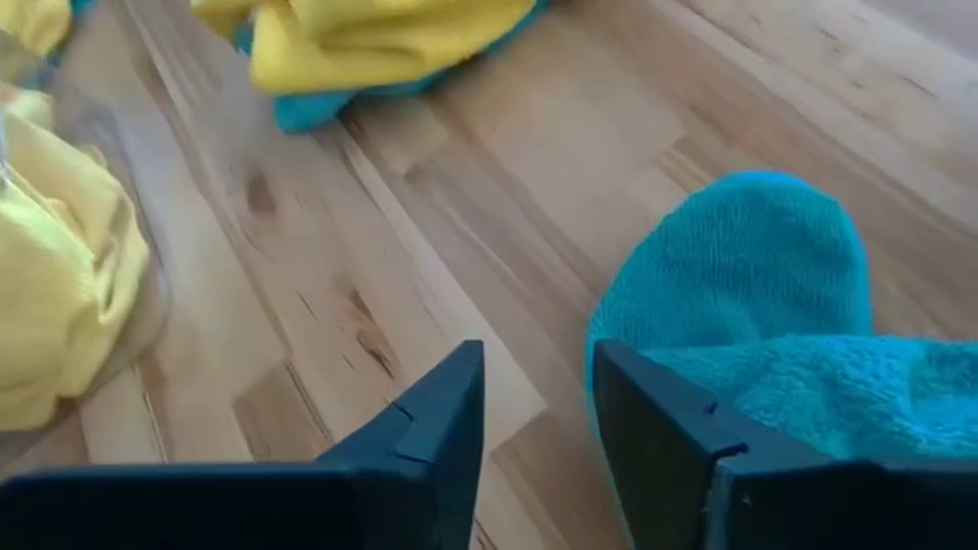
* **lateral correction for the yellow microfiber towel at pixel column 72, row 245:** left 0.236 metres
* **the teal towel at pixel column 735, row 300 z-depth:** 0.193 metres
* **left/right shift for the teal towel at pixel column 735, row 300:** right 0.082 metres
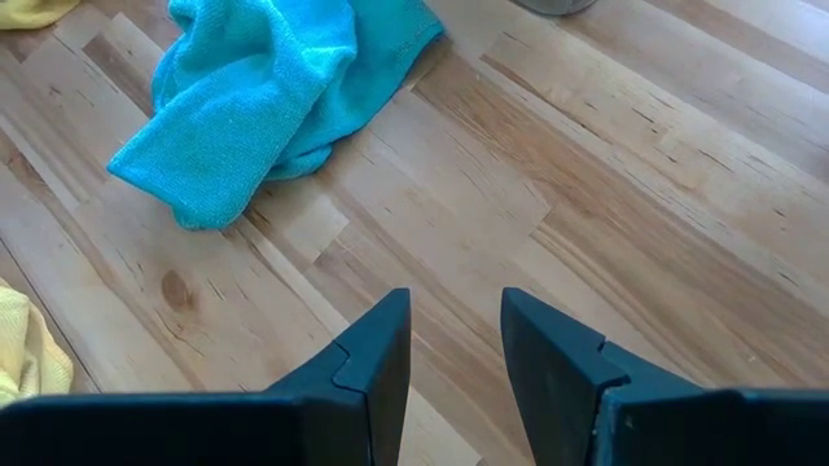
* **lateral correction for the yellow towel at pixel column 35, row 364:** left 0.251 metres
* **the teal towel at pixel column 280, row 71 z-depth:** 0.234 metres
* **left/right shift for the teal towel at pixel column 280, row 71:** left 0.090 metres
